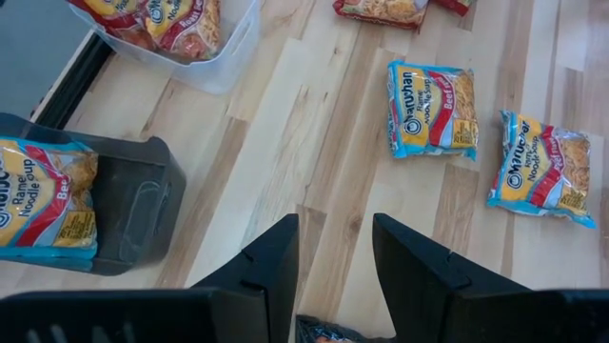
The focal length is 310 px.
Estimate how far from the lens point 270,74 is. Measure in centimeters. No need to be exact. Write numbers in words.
forty-four centimetres
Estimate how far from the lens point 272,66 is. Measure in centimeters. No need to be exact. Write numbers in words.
forty-four centimetres
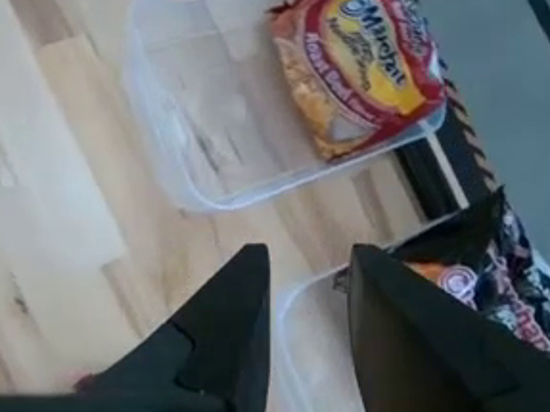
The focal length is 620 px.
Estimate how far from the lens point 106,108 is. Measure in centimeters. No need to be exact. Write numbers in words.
forty-one centimetres
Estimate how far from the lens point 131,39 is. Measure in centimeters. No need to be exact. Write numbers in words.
forty-three centimetres
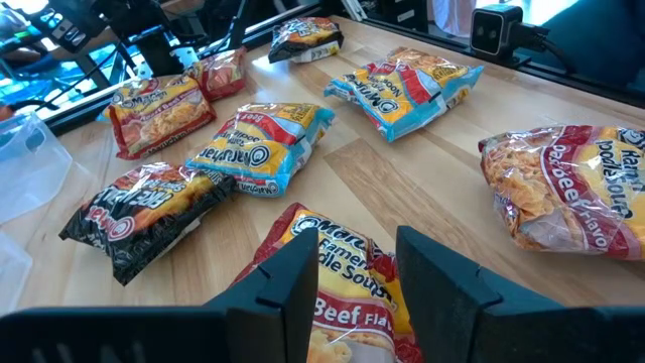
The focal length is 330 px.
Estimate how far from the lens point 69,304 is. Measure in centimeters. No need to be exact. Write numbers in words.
twenty-seven centimetres
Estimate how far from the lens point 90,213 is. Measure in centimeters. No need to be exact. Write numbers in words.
thirty-one centimetres
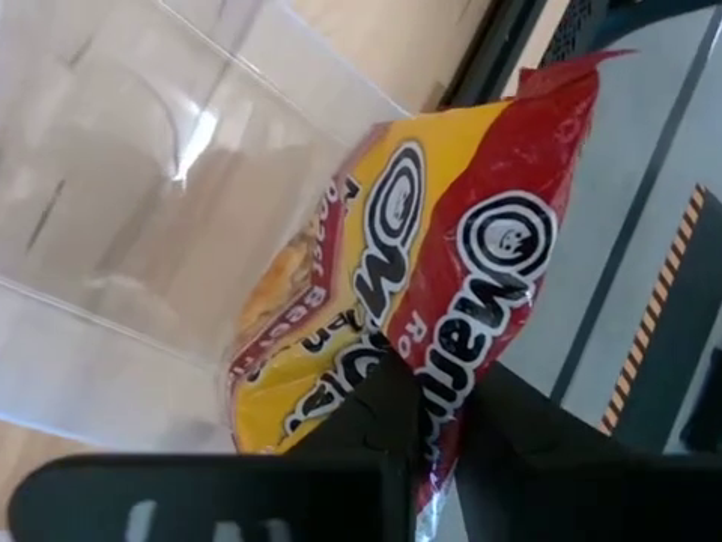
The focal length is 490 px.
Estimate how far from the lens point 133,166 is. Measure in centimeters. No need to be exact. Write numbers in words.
nineteen centimetres
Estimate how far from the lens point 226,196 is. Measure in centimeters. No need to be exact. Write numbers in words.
twenty-one centimetres
